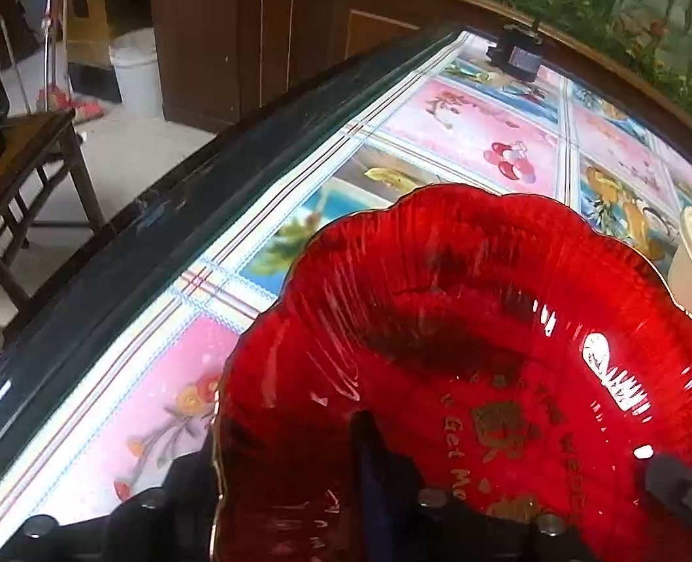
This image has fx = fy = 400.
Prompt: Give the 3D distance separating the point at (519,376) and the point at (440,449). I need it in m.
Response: 0.049 m.

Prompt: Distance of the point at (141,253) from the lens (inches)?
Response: 6.2 in.

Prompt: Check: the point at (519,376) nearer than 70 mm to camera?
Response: Nope.

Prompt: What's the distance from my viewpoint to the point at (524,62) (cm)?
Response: 37.7 cm.

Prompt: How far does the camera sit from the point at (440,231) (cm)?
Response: 14.9 cm.

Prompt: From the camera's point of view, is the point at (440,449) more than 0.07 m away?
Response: Yep.

